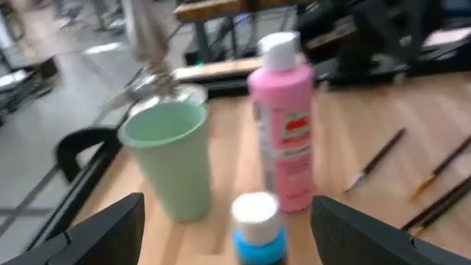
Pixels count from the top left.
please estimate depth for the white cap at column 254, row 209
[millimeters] 185 mm
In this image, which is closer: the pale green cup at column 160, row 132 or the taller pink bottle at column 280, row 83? the taller pink bottle
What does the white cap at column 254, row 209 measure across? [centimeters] 2.6 cm
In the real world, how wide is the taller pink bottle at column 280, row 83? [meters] 0.043 m
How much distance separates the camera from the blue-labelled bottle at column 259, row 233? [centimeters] 18.2 cm
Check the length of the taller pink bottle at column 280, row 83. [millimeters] 160 mm
